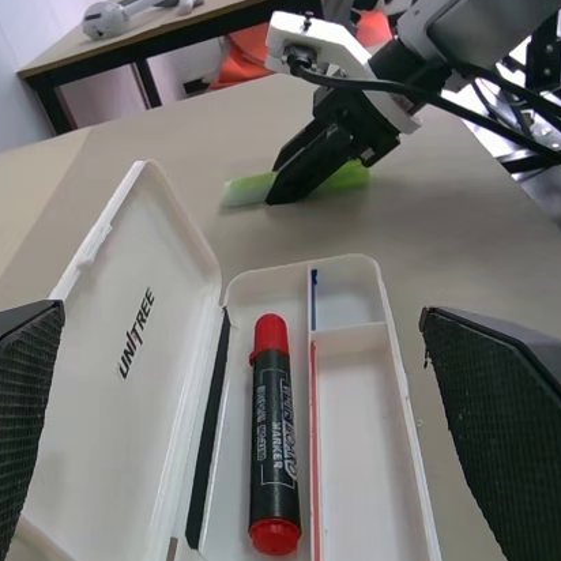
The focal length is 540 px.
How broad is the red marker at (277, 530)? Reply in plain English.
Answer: 1.7 centimetres wide.
